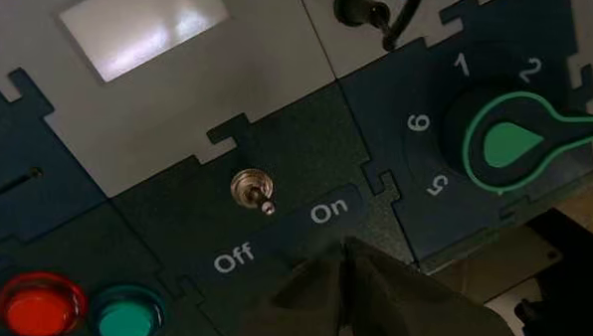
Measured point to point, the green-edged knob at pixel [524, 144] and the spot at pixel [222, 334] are 159 mm apart.
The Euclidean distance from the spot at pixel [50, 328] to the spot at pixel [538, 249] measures 471 mm.
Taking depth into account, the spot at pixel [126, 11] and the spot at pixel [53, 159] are 60 mm apart.
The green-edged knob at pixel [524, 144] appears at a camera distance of 167 mm.
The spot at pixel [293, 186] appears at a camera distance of 181 mm.
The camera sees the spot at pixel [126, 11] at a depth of 146 mm.
